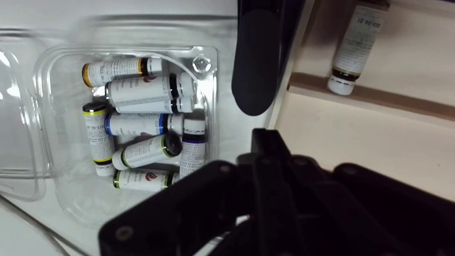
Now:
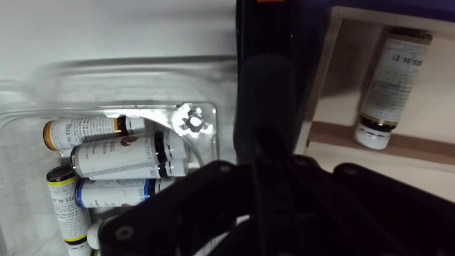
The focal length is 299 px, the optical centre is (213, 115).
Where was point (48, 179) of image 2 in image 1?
[84, 110]
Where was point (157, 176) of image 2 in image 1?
[170, 111]
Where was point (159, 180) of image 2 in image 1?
[171, 115]
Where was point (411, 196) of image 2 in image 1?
on the gripper
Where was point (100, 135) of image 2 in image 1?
[126, 75]
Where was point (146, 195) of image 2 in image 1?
[160, 127]
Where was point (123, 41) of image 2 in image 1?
[147, 0]
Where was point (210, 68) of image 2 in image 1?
[215, 25]
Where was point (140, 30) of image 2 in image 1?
out of view
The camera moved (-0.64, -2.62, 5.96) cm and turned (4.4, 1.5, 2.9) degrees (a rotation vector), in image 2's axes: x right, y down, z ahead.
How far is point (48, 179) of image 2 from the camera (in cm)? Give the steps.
Same point in image 1: (84, 110)
Lens distortion: small
Without the rotation = (84, 110) rotated by (-4.4, -1.5, -2.9) degrees = (75, 140)
Shift in y = 140 - 179 = -39 px
Pixels from centre = 140 - 115 = 25 px
Depth = (focal length * move down - pixels from centre * move ahead) / shift = (299 * (-2.62) - 25 * 5.96) / (-39) = (-783.38 - 149) / (-39) = -932.38 / (-39) = 23.9 cm
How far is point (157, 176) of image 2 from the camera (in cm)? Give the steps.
Same point in image 1: (170, 111)
Lens distortion: small
Without the rotation = (170, 111) rotated by (-4.4, -1.5, -2.9) degrees = (162, 136)
Shift in y = 136 - 176 = -40 px
Pixels from centre = 136 - 115 = 21 px
Depth = (focal length * move down - pixels from centre * move ahead) / shift = (299 * (-2.62) - 21 * 5.96) / (-40) = (-783.38 - 125.16) / (-40) = -908.54 / (-40) = 22.7 cm
